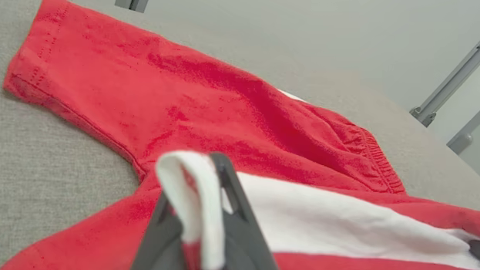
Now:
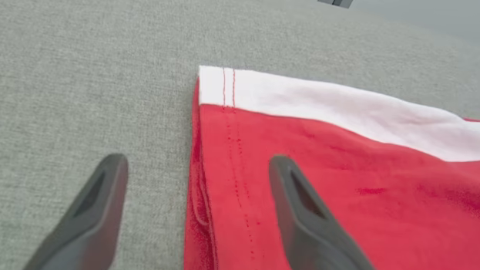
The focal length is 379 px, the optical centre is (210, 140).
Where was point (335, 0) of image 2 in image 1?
[131, 4]
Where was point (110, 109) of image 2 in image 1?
out of view
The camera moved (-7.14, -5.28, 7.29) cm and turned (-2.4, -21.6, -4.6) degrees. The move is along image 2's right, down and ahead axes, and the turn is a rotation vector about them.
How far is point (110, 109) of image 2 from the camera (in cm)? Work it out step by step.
Match in image 1: out of view, so can't triangulate
Depth ≈ 18.1 cm
